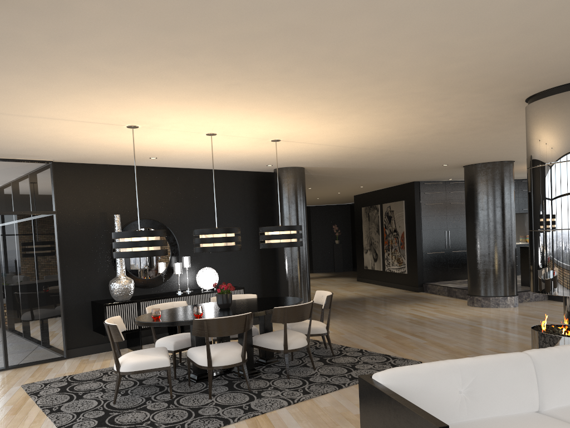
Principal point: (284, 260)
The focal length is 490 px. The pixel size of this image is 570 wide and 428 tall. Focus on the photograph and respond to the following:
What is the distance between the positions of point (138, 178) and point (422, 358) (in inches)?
190

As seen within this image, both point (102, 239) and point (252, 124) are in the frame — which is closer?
point (252, 124)

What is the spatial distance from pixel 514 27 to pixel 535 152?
1.88m

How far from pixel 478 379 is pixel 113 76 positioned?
10.2ft

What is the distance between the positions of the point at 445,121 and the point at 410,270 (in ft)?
24.1

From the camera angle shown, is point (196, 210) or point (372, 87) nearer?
point (372, 87)

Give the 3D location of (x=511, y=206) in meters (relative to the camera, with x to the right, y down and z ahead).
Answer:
(4.24, -1.02, 9.17)

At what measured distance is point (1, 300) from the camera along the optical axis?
20.8 ft

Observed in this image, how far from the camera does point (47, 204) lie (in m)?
6.70

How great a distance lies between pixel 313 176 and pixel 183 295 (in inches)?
160

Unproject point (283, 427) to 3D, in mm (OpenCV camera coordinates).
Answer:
(-16, 1353, 3996)

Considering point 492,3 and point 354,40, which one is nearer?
point 492,3

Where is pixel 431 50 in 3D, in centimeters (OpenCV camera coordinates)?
(98, -140, 328)

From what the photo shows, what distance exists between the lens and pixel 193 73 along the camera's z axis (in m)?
3.50

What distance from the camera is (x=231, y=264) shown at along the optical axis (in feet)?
27.9

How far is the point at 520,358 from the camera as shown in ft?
9.31

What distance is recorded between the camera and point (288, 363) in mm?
5313

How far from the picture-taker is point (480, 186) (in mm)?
9276

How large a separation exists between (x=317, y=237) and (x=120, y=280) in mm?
13727

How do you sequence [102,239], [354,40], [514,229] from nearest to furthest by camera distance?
1. [354,40]
2. [102,239]
3. [514,229]

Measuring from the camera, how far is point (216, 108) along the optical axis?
4.45 meters

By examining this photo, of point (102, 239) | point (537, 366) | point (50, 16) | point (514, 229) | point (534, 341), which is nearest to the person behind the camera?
point (50, 16)

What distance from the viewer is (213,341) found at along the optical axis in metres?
6.01
